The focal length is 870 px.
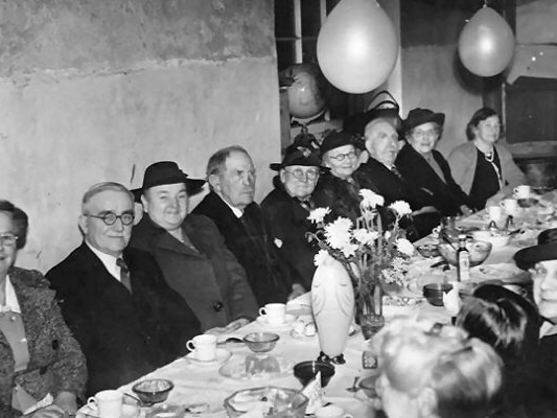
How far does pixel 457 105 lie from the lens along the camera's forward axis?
8.35 meters

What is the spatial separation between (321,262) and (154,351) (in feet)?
3.44

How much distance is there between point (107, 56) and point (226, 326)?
1.36 meters

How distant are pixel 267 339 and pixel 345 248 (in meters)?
0.43

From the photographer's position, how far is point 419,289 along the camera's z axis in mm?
3728

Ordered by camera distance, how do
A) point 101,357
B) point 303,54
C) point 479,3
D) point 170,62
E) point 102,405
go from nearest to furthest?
point 102,405 < point 101,357 < point 170,62 < point 303,54 < point 479,3

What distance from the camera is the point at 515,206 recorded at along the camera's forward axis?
5.24 m

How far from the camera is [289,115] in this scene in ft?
20.2

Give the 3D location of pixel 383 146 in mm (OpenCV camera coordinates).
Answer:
(682, -406, 5711)

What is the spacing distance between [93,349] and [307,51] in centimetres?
358

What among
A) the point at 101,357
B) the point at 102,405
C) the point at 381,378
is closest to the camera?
the point at 381,378

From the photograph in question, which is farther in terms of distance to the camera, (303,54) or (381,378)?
(303,54)

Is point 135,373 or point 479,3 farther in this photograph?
point 479,3

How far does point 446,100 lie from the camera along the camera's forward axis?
8.16 meters

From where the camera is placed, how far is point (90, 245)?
3638 millimetres

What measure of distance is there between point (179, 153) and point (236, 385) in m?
2.16

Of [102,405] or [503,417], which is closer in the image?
[503,417]

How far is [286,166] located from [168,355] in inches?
57.6

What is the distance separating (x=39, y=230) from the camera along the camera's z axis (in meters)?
3.74

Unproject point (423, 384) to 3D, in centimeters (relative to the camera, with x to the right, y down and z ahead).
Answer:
(28, 34, 170)

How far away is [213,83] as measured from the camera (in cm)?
495

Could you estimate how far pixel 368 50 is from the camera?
4604mm

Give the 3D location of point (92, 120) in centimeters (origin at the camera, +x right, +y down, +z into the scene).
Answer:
(-85, -40, 399)
